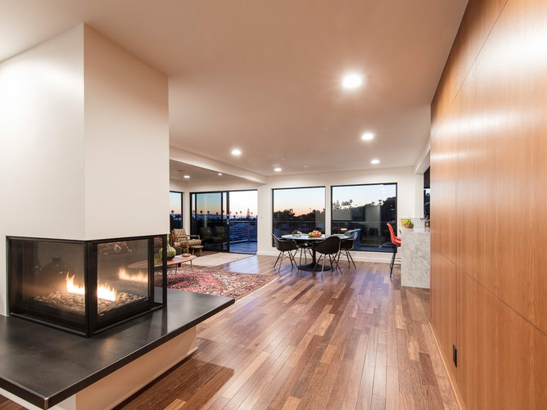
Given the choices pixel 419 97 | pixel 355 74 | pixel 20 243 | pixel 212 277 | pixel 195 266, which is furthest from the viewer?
pixel 195 266

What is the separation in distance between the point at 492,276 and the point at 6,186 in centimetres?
335

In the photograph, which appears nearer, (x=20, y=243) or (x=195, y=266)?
(x=20, y=243)

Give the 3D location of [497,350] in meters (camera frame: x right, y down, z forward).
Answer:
(1.03, 0.68, 1.25)

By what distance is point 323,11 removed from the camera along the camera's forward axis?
187 centimetres

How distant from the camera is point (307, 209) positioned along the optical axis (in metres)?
8.87

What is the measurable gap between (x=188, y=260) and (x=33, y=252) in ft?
11.9

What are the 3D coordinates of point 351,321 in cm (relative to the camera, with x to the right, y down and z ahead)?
(96, 145, 336)

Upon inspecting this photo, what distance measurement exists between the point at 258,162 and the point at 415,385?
566cm

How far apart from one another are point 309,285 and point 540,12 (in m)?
4.72

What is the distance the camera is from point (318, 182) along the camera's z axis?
28.2ft

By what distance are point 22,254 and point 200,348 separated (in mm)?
1686

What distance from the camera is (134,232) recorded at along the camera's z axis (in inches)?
86.0

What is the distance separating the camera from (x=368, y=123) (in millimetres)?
4104

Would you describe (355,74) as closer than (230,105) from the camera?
Yes

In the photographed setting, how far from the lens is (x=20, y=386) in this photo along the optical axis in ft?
4.36

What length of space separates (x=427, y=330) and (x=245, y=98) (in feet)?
10.9

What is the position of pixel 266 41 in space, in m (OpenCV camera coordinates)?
(-0.05, -1.22, 2.18)

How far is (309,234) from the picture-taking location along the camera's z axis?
7.12m

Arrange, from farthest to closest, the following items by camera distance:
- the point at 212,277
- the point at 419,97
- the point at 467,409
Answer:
the point at 212,277
the point at 419,97
the point at 467,409

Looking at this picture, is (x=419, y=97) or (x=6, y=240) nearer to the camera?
(x=6, y=240)

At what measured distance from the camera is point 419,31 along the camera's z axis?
2077mm

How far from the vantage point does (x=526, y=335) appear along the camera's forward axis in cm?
100
